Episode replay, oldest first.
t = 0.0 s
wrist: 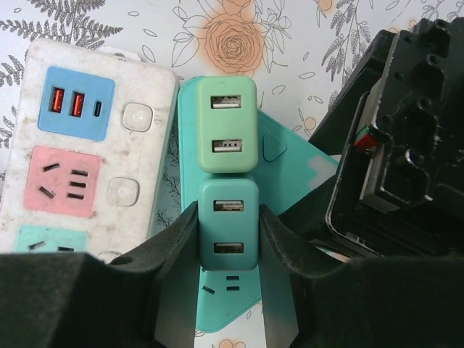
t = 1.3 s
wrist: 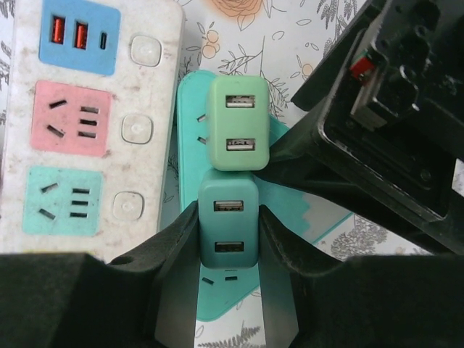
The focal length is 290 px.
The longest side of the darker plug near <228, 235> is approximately 4 centimeters.
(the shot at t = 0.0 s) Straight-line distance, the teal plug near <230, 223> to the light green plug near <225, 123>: 4 centimeters.
